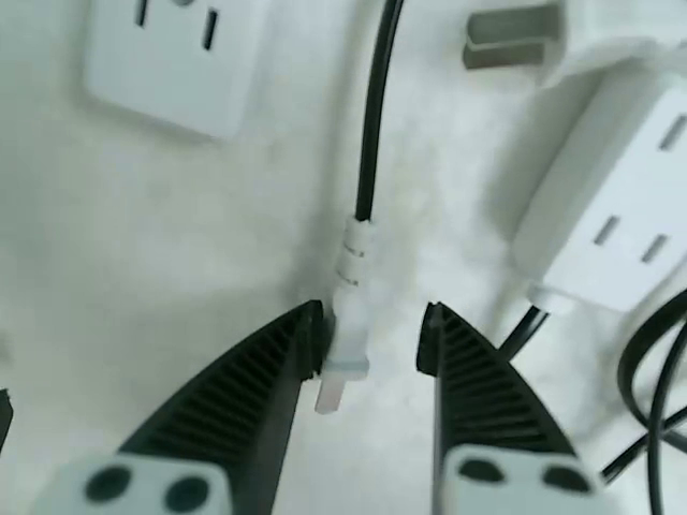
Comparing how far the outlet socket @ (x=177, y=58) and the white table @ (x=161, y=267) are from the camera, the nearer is the outlet socket.
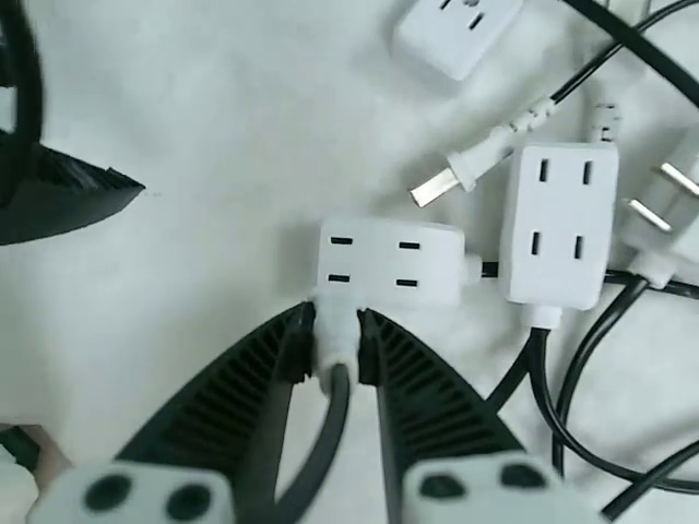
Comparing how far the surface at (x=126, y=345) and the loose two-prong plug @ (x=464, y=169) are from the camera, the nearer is the loose two-prong plug @ (x=464, y=169).
